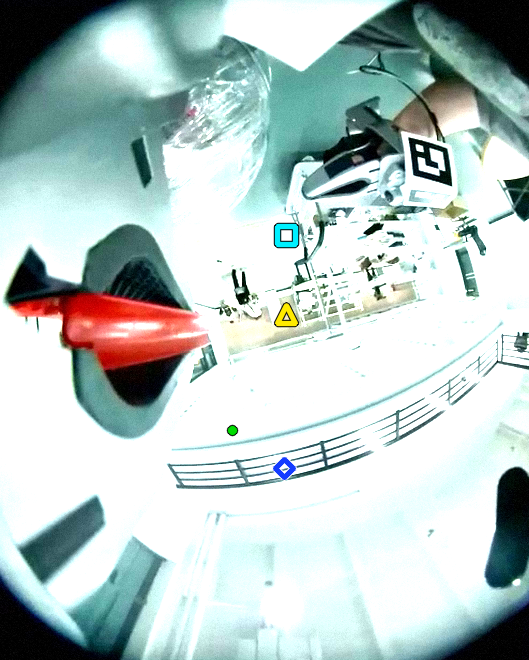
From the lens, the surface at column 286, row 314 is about 5.60 meters away.
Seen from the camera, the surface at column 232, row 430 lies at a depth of 1.82 meters.
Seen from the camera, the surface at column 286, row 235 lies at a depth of 2.92 meters.
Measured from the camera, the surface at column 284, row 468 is 2.00 meters away.
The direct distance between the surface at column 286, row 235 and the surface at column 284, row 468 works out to 4.08 meters.
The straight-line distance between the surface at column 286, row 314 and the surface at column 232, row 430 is 4.35 meters.
